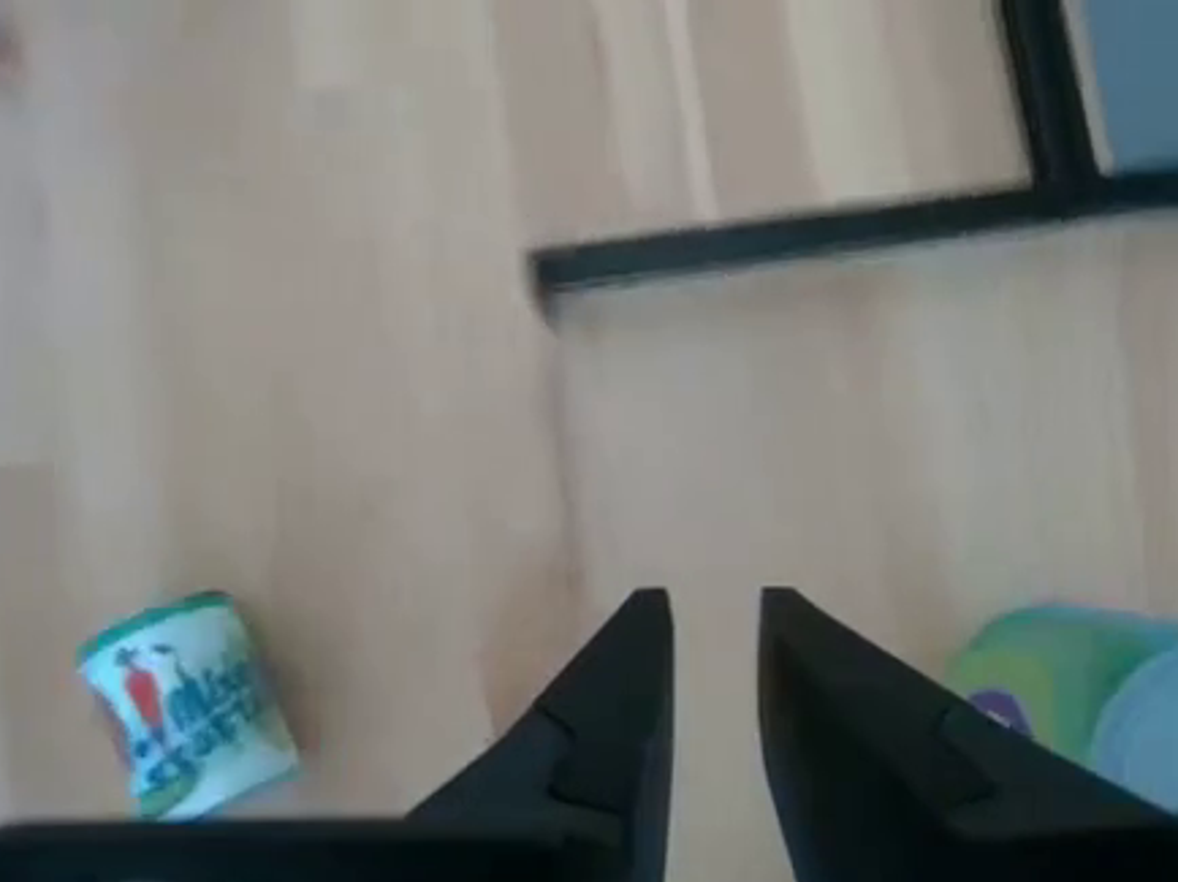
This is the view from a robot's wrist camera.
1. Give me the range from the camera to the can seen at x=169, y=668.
about 13.8 in
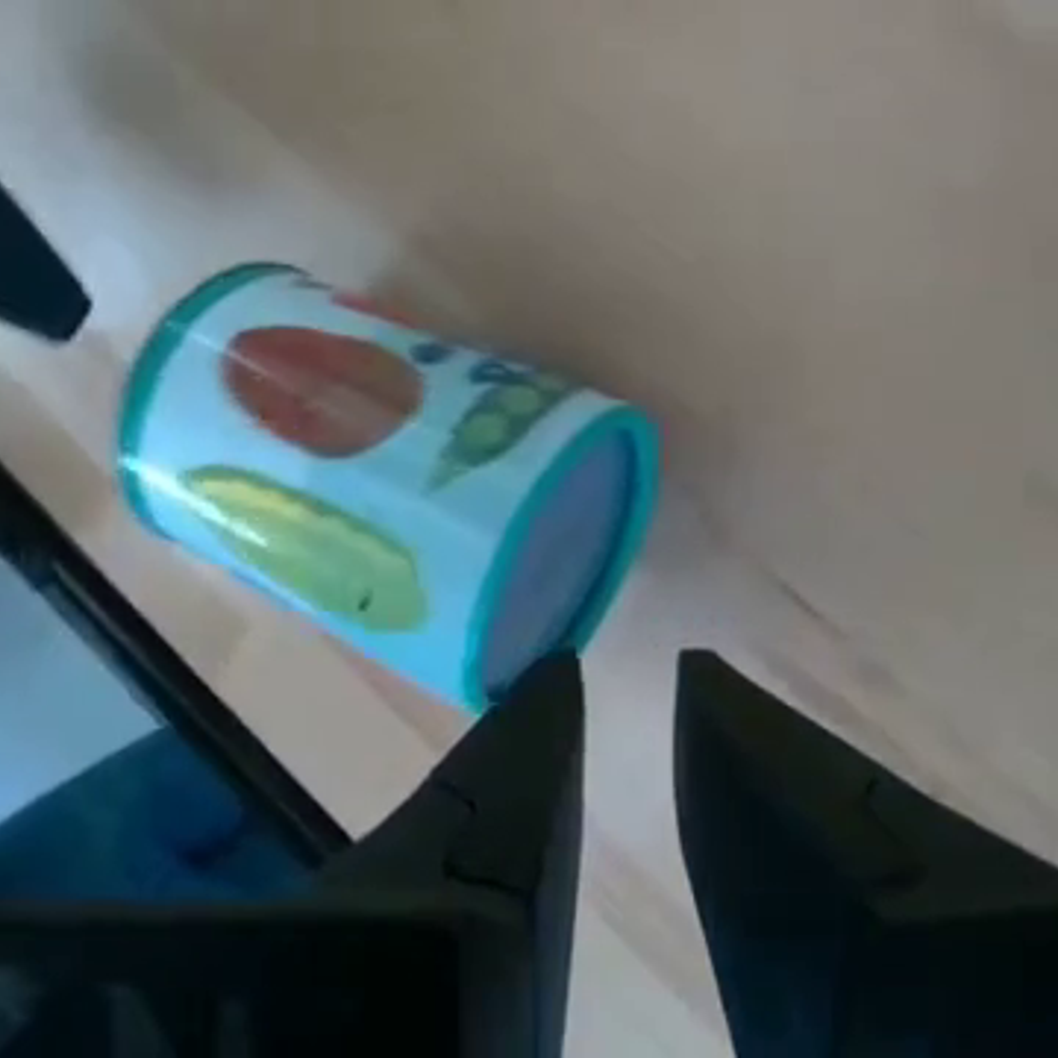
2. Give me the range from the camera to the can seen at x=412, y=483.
about 5.6 in
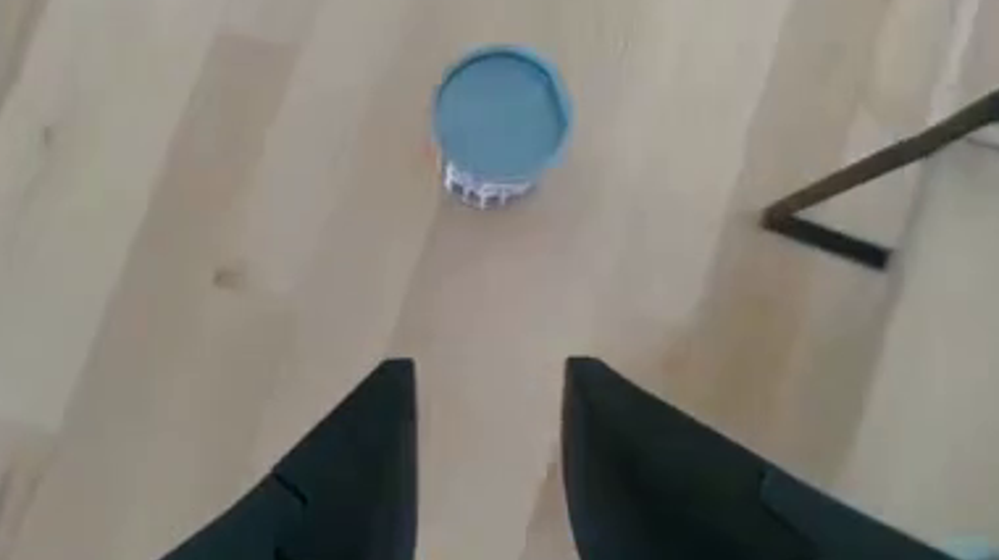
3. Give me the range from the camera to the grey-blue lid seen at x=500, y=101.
about 15.2 in
